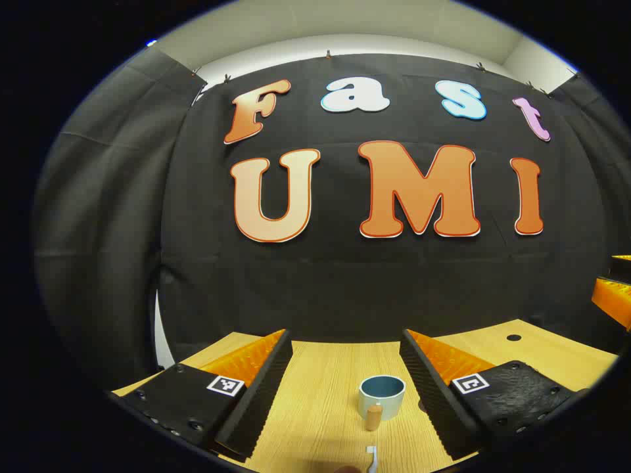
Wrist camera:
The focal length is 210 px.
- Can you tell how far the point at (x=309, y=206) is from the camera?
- approximately 65.7cm
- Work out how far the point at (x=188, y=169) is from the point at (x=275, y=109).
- approximately 45.3cm
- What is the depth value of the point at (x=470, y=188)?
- approximately 53.5cm
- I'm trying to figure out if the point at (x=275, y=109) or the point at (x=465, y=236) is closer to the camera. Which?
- the point at (x=465, y=236)
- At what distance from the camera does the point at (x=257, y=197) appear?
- approximately 69.4cm
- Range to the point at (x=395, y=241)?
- approximately 61.2cm
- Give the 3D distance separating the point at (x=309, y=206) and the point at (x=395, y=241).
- approximately 29.5cm
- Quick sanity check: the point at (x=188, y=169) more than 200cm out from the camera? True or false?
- false
